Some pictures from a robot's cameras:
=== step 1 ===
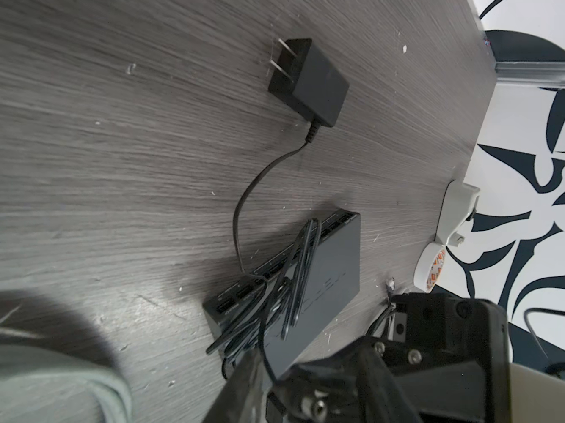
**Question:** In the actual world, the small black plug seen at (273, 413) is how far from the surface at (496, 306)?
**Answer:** roughly 10.2 inches

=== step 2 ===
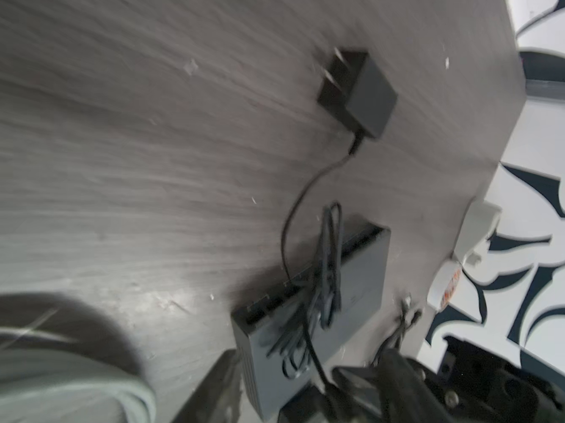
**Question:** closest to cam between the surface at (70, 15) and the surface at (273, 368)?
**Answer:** the surface at (70, 15)

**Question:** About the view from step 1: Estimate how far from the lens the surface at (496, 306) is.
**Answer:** roughly 5.1 inches

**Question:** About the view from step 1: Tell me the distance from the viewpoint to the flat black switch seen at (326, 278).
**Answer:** roughly 10.5 inches

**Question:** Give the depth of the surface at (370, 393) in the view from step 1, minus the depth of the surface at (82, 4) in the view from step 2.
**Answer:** -1.1 inches

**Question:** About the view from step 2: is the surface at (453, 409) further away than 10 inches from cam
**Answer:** no

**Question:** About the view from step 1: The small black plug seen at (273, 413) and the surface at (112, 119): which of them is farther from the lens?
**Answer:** the small black plug seen at (273, 413)

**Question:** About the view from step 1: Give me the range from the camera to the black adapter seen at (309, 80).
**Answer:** roughly 7.0 inches

